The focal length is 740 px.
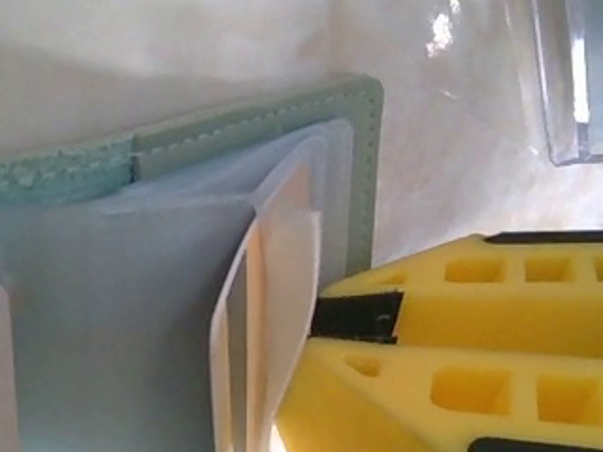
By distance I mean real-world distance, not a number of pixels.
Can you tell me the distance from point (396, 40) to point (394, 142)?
20 mm

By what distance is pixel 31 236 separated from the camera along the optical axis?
84 mm

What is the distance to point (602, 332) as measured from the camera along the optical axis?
0.400 ft

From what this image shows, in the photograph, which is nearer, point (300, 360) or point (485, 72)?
point (300, 360)

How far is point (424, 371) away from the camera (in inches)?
4.08

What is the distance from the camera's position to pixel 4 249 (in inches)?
3.25

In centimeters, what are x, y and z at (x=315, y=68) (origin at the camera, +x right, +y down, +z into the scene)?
(0.2, -2.6, 12.3)

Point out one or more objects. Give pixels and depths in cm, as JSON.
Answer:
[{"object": "sage-green card holder", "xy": [264, 127], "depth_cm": 11.7}]

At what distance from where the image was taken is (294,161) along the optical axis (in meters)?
0.112

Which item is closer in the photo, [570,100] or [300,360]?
[300,360]

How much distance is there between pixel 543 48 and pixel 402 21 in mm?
67

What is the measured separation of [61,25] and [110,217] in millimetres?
23

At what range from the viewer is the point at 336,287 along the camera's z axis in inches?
5.20

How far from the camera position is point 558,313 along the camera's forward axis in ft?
0.401

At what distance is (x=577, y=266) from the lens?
0.425ft

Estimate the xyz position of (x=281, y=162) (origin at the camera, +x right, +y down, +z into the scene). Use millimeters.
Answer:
(-3, -9, 110)

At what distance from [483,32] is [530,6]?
0.073 ft

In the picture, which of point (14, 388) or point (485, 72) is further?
point (485, 72)
